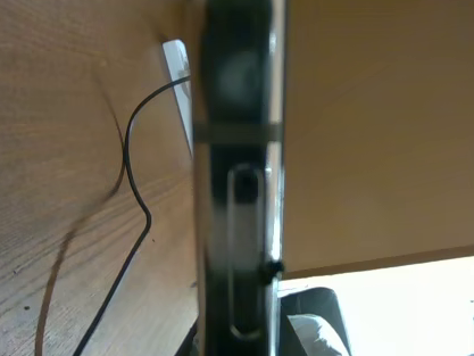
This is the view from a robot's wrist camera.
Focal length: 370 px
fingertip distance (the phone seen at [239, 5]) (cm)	7
